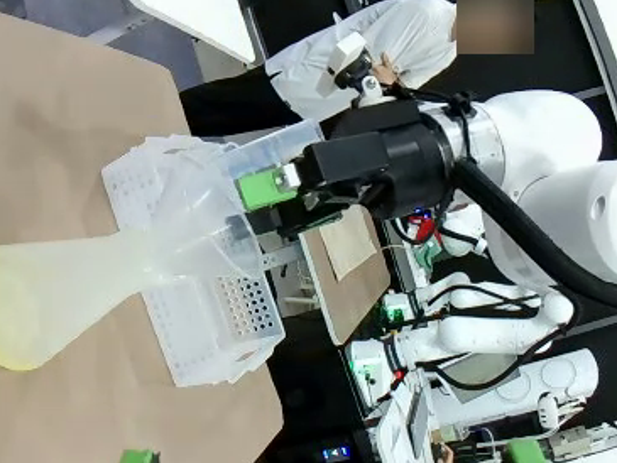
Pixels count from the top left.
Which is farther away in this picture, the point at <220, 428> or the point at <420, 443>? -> the point at <420, 443>
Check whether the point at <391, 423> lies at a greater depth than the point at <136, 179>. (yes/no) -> yes
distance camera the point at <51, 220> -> 56.2 cm
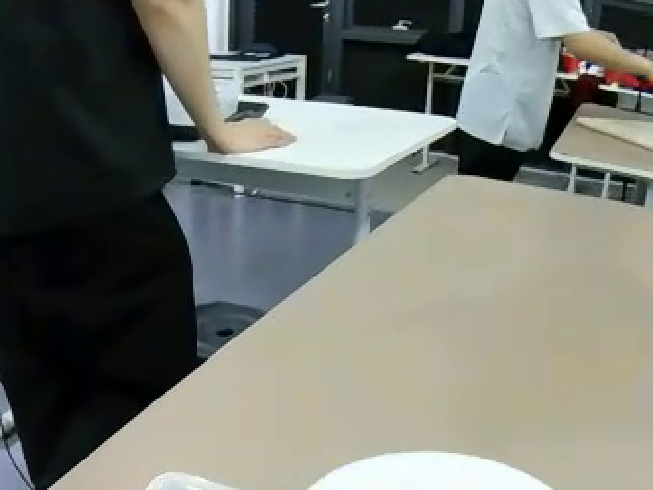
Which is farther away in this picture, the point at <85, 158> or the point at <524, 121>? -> the point at <524, 121>
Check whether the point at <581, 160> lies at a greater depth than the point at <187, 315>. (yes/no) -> yes
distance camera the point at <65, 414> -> 117.2 cm
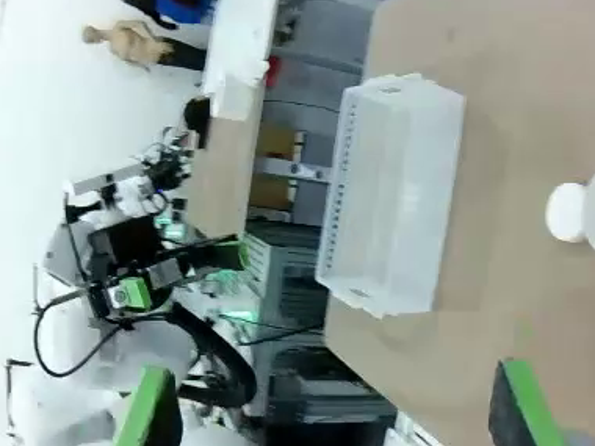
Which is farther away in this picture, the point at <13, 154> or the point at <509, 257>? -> the point at <13, 154>
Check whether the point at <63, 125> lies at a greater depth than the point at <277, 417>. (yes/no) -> yes
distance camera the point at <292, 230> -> 226.2 cm
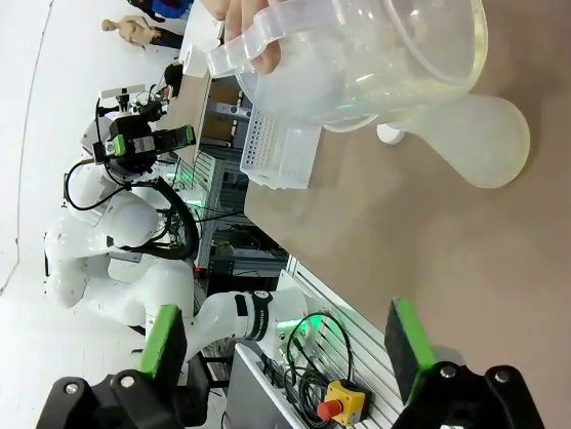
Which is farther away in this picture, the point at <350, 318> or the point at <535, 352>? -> the point at <350, 318>
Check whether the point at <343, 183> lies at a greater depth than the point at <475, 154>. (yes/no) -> yes
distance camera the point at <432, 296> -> 43.8 cm
